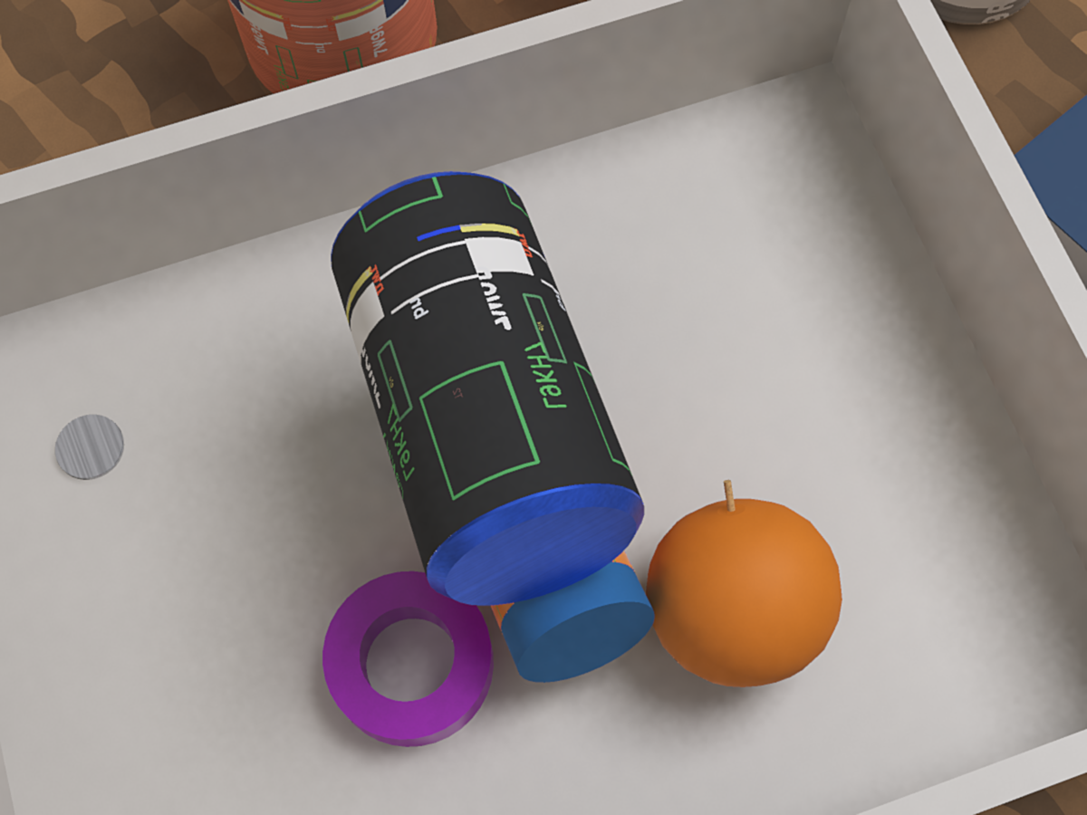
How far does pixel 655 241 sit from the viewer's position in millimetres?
548

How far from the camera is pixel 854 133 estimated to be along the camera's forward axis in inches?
22.24

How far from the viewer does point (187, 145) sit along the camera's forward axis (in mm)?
483

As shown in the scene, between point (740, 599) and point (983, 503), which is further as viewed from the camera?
point (983, 503)

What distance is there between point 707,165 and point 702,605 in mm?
200

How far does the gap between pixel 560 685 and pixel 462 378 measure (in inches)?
5.57

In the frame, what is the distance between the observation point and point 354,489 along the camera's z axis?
20.21 inches

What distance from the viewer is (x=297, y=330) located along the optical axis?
1.759 feet

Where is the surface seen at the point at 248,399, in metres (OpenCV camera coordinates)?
(-0.110, -0.003, 0.526)

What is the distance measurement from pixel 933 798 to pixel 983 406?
0.172 metres

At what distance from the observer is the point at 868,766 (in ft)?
1.563

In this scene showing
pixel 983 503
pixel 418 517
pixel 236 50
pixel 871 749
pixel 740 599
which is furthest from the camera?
pixel 236 50

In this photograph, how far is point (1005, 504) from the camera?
0.509 meters

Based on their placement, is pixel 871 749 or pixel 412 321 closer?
pixel 412 321

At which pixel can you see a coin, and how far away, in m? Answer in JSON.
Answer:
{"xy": [89, 446], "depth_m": 0.518}

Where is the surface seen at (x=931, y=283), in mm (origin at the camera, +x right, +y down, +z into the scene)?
(149, -48, 541)

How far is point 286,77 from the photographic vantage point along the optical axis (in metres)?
0.549

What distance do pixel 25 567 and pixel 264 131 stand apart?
0.178 m
